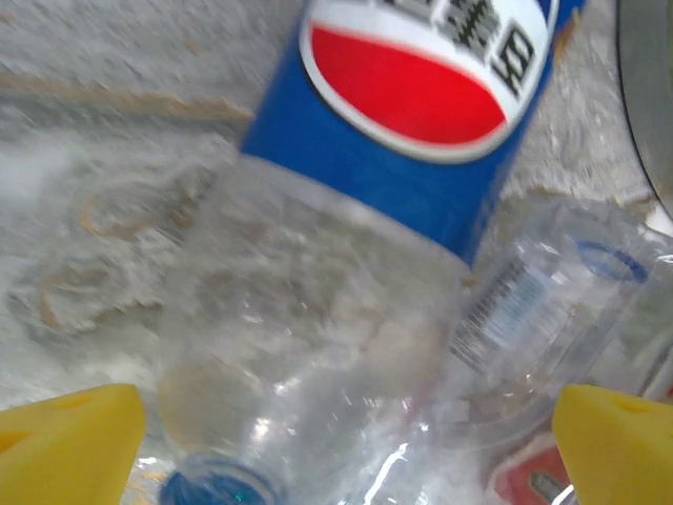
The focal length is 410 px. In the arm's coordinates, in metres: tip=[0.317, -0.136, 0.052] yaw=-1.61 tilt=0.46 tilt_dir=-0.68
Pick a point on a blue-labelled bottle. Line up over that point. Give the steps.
Blue-labelled bottle: at (358, 253)
Spot straight below the gripper: (314, 358)
Error right in the picture ≈ 0.015 m
Error up in the picture ≈ 0.033 m
Picture right, in the arm's axes = (cos(yaw), sin(yaw)) = (cos(-1.61), sin(-1.61)) = (-0.039, -0.999)
Picture up, in the arm's axes = (-sin(yaw), cos(yaw)) = (0.999, -0.039)
Move = error right × picture right + error up × picture up = 0.015 × (-0.039, -0.999) + 0.033 × (0.999, -0.039) = (0.032, -0.016) m
Target = tip + move = (0.317, -0.136) + (0.032, -0.016) = (0.349, -0.152) m
Length of the move = √(0.032² + (-0.016)²) = 0.036 m
Lined up before the move (within 0.02 m)? 0.036 ≥ 0.02, so no
